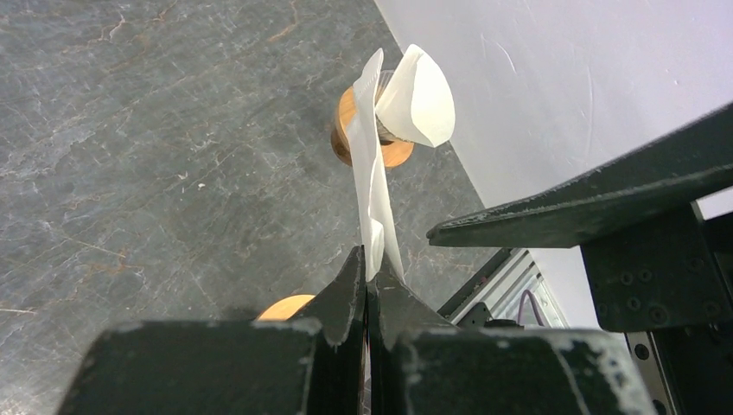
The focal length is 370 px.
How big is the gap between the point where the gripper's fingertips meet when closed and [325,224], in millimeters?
434

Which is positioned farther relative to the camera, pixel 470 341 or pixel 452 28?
pixel 452 28

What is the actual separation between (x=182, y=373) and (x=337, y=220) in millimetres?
561

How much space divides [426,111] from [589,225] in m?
0.298

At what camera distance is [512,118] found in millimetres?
742

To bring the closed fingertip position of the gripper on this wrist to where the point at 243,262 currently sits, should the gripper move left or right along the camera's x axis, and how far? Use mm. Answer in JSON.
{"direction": "left", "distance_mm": 169}

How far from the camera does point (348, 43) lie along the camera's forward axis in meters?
0.711

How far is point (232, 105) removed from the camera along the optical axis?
0.542 m

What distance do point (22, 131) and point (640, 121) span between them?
0.836m

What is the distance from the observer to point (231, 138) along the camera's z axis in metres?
0.529

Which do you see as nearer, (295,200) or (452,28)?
(295,200)

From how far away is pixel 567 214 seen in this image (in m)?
0.129

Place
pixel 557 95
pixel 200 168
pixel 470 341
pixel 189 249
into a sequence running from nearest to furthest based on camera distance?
pixel 470 341, pixel 189 249, pixel 200 168, pixel 557 95

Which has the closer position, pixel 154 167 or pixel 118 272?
pixel 118 272

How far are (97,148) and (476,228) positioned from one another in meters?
0.474

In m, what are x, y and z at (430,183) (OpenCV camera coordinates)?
(0.114, -0.048, 0.732)

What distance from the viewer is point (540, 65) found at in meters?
0.666

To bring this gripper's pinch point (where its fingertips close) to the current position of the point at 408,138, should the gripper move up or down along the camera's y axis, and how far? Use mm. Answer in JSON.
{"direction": "up", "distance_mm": 100}

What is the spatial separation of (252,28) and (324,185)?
0.281 meters

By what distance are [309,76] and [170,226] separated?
0.338 m

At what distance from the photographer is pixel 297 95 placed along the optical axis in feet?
2.011

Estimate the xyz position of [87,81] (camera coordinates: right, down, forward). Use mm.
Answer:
(-344, -153, 447)

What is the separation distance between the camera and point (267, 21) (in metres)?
0.619

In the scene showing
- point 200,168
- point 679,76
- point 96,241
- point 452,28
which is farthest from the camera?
point 452,28

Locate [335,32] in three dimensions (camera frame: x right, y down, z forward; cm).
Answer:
(-6.9, -33.0, 69.9)

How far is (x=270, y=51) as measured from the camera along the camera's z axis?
1.991 ft

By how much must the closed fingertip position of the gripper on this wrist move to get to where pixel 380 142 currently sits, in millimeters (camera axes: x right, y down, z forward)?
(13, -105, 339)
